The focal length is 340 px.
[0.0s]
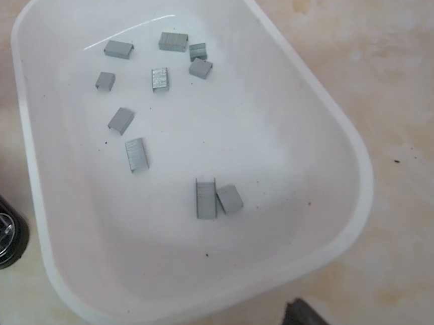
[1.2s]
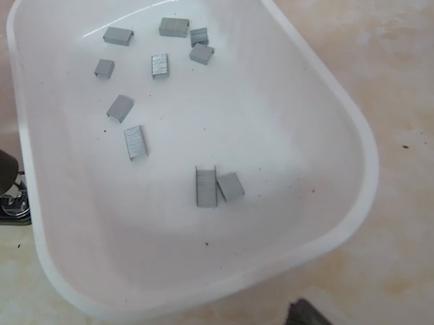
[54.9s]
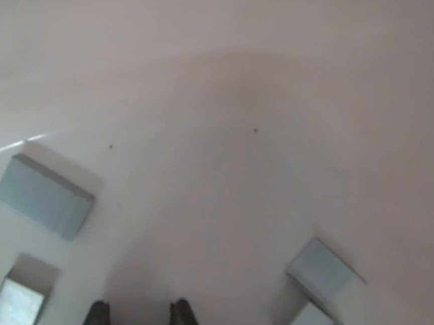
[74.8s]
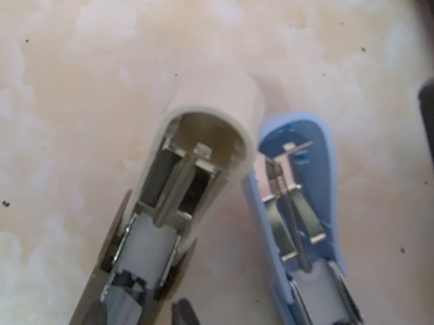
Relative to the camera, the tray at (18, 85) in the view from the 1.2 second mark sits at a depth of 18 centimeters.
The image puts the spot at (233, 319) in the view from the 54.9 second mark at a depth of 10 centimeters.
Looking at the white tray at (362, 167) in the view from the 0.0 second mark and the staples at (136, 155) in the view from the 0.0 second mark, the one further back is the staples.
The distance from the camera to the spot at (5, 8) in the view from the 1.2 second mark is 31 centimeters.
